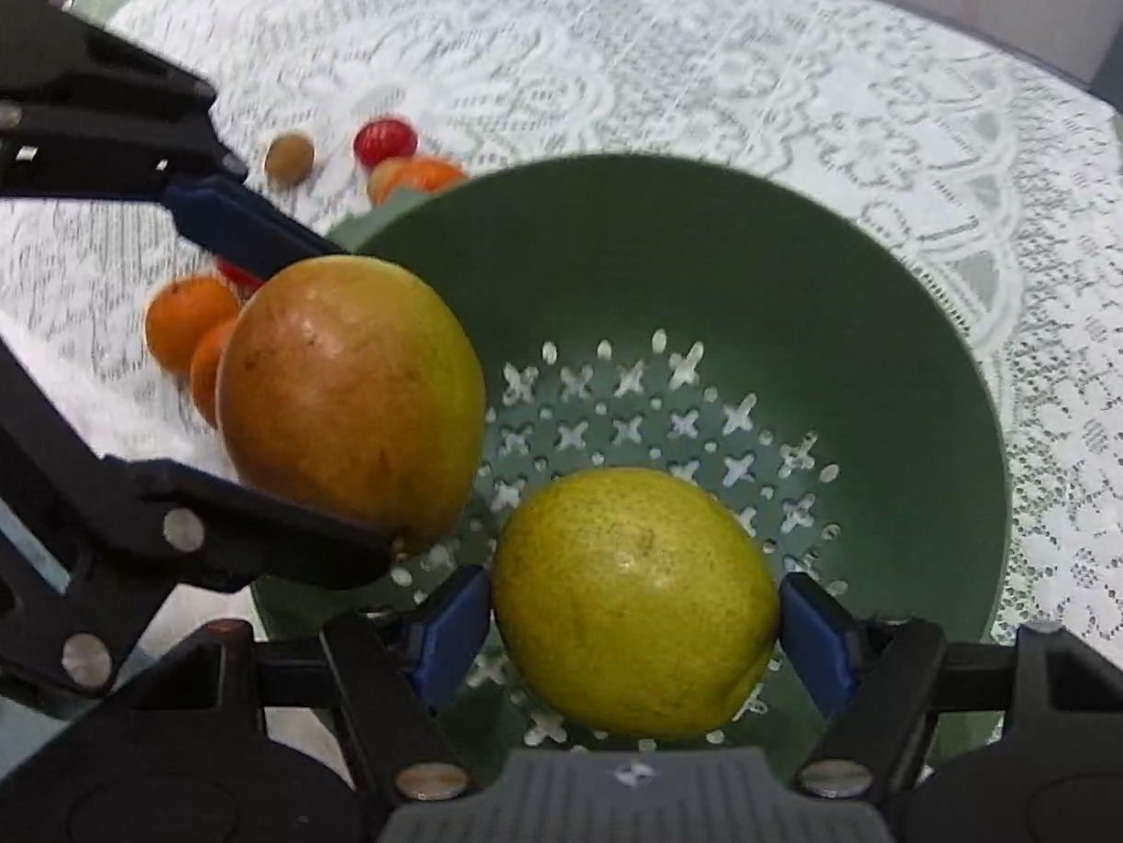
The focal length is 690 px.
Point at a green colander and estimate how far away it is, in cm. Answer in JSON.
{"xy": [694, 321], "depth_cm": 24.9}
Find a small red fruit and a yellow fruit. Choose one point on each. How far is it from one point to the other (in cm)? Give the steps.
Small red fruit: at (383, 138), depth ≈ 29.9 cm
Yellow fruit: at (633, 594), depth ≈ 12.1 cm
Difference across the image ≈ 20.7 cm
Depth difference = 29.9 - 12.1 = 17.8 cm
Straight-line distance = √(difference across the image² + depth difference²) = √(20.7² + 17.8²) = 27.3 cm
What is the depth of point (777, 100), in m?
0.358
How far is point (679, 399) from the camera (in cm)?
25.8
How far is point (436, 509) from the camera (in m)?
0.139
